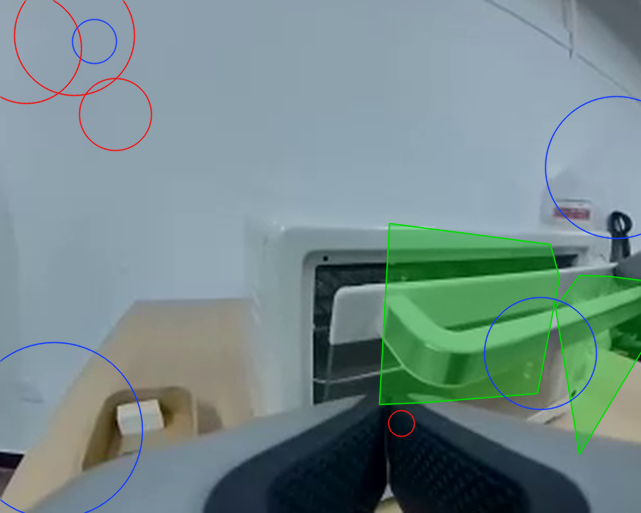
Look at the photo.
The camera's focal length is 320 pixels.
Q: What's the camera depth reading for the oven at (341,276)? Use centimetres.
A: About 21.3cm.
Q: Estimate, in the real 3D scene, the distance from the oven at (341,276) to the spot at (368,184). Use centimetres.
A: About 99.0cm.
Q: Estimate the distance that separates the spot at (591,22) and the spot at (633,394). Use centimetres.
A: About 258.9cm.
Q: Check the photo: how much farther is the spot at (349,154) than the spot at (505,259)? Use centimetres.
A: About 85.4cm.
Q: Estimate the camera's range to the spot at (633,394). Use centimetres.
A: About 35.3cm.
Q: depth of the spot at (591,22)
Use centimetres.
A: About 140.3cm.
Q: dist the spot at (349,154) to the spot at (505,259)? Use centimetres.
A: About 93.5cm.
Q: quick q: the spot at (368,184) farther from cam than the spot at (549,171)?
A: No.
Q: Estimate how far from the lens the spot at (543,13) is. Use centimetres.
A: About 128.0cm.
